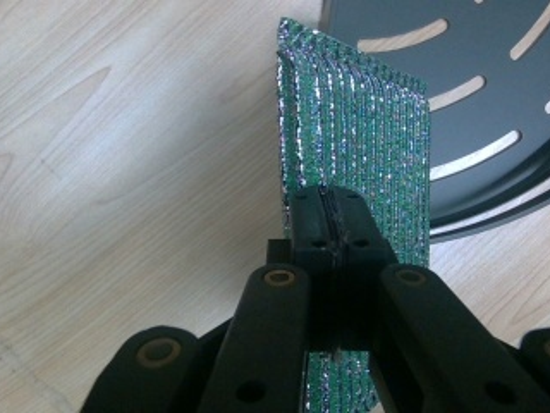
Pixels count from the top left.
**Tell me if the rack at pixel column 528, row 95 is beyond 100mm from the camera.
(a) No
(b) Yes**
b

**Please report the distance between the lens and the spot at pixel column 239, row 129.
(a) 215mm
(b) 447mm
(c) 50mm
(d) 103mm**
a

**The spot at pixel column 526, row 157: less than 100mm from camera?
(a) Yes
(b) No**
b

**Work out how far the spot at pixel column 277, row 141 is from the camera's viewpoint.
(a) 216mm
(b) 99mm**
a

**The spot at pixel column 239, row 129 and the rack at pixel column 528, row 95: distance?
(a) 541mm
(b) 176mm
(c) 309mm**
b

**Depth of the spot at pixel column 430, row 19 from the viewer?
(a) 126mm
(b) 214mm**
b

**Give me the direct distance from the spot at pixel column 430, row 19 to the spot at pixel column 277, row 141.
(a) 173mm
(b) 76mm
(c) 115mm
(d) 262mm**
c

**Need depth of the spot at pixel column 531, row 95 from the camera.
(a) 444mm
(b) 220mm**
b

